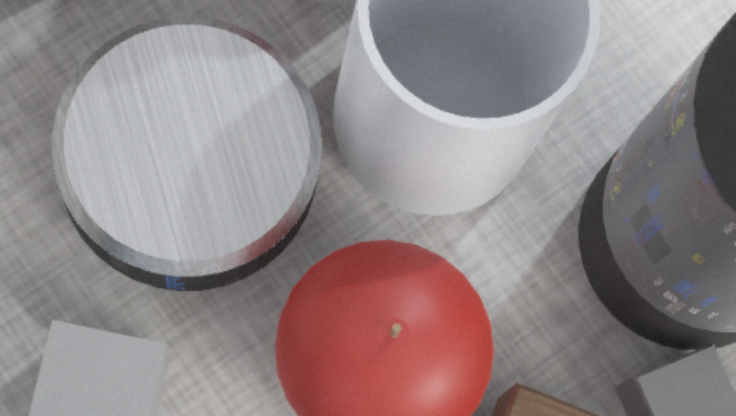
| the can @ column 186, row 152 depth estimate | 0.557 m. |
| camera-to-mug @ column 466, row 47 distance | 0.605 m. |
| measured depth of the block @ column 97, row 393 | 0.538 m. |
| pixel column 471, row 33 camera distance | 0.605 m. |
